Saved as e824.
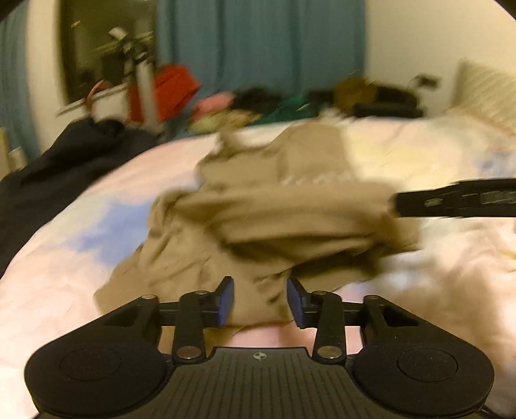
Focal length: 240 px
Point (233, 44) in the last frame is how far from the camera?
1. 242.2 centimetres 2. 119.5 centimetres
2. 119.5 centimetres
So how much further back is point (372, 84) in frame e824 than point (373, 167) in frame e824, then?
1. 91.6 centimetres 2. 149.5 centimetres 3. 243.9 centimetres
1. 91.6 centimetres
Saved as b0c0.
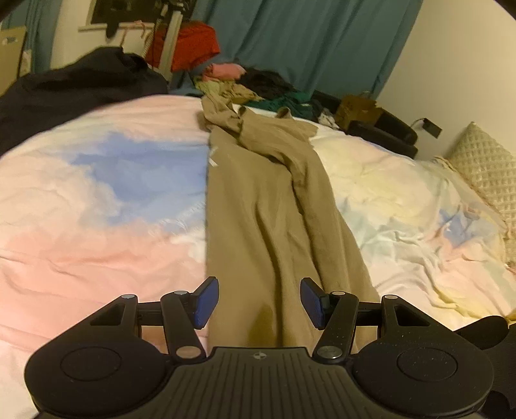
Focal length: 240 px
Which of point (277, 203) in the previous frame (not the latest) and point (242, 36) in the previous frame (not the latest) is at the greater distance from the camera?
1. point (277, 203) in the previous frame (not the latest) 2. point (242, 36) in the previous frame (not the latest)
2. point (242, 36) in the previous frame (not the latest)
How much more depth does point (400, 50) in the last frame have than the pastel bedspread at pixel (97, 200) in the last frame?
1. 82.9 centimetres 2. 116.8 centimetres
2. 116.8 centimetres
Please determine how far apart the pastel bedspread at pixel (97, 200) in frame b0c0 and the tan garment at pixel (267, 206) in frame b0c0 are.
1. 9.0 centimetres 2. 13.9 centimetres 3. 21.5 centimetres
3. 21.5 centimetres
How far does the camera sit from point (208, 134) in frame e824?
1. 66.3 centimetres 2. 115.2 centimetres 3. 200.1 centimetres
2. 115.2 centimetres
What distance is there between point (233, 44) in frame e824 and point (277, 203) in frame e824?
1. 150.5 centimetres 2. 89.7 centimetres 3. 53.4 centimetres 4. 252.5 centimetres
1. 150.5 centimetres
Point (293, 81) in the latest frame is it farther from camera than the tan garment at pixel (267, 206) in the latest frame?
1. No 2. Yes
2. Yes
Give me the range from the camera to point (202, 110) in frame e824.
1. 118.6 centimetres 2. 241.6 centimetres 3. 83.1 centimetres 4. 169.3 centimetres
1. 118.6 centimetres
